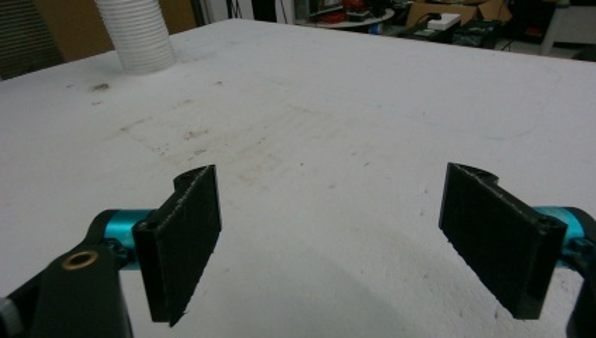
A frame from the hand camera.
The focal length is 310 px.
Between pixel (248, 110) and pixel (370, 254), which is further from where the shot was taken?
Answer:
pixel (248, 110)
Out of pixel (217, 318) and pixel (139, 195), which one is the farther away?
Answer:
pixel (139, 195)
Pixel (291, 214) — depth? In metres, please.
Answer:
around 0.177 meters
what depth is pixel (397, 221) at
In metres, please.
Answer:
around 0.166 meters
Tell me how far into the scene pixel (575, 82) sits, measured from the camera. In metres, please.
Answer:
around 0.279 meters
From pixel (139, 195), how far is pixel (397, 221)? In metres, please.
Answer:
around 0.164 meters
